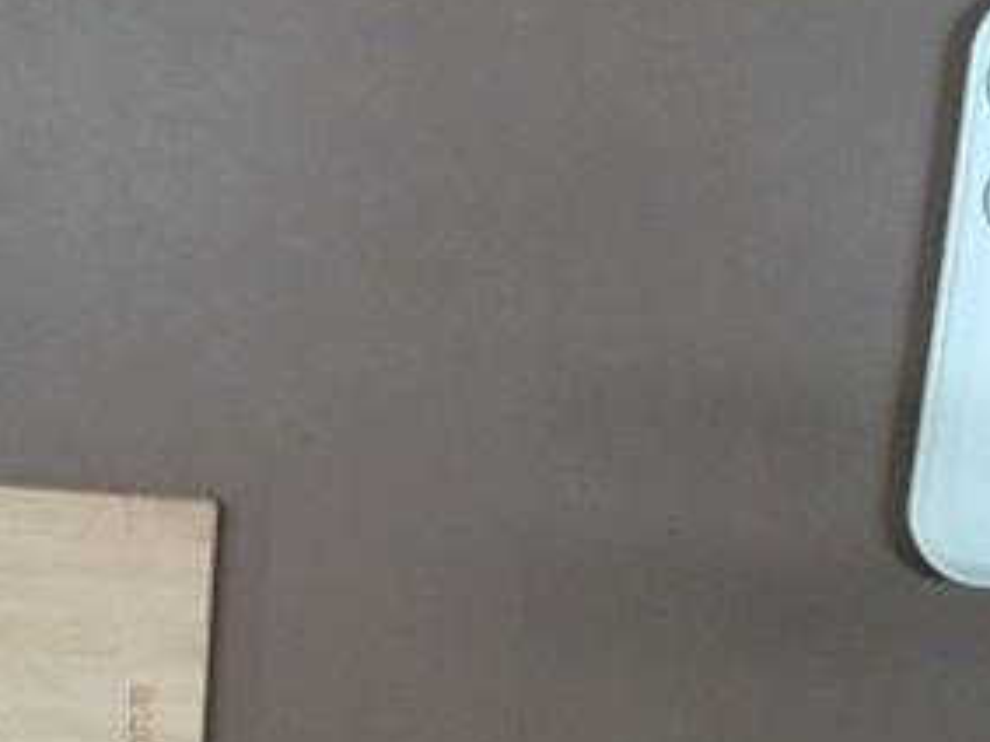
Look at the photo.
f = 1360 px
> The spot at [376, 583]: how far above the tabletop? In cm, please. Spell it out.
Zero centimetres.
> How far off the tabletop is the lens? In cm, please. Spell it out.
Sixty centimetres.
